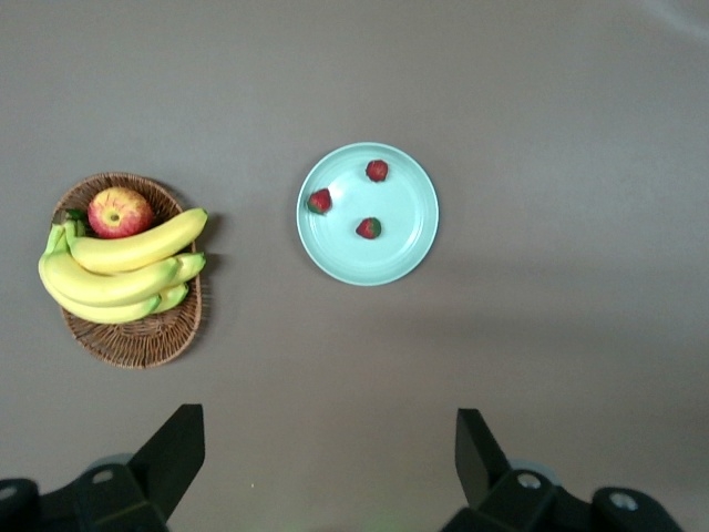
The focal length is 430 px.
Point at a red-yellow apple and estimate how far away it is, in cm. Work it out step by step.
Pixel: (121, 211)
Edge pixels: (121, 187), (121, 237)
Apparent size = 237 − 187 = 50 px
Physical size ≈ 6.5 cm
Depth = focal length × physical size ÷ apparent size = 430 × 6.5 ÷ 50 = 55.9 cm
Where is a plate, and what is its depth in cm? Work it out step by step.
Pixel: (391, 257)
Edge pixels: (317, 163), (418, 264)
Apparent size = √((418 − 317)² + (264 − 163)²) = 143 px
Physical size ≈ 20.1 cm
Depth = focal length × physical size ÷ apparent size = 430 × 20.1 ÷ 143 = 60.4 cm
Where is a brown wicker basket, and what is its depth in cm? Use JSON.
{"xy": [132, 331], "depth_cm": 64.2}
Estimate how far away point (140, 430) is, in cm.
67.4
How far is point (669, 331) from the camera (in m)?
0.658
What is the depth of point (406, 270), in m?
0.616
